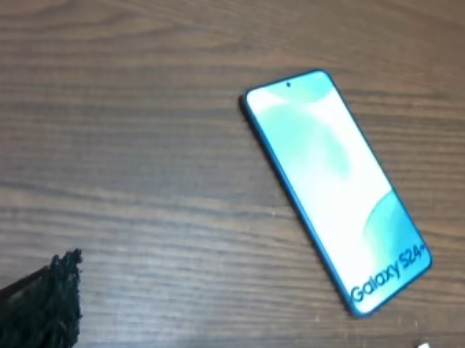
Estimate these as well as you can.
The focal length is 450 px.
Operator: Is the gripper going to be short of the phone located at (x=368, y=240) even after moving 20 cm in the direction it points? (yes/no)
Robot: No.
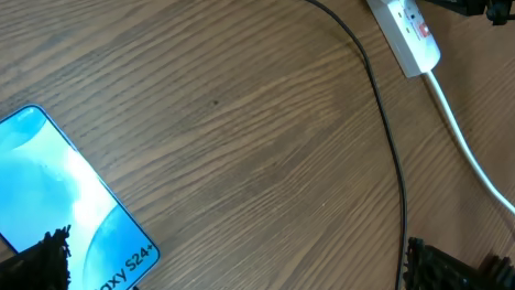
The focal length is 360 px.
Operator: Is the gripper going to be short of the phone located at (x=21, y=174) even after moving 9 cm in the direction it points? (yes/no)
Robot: Yes.
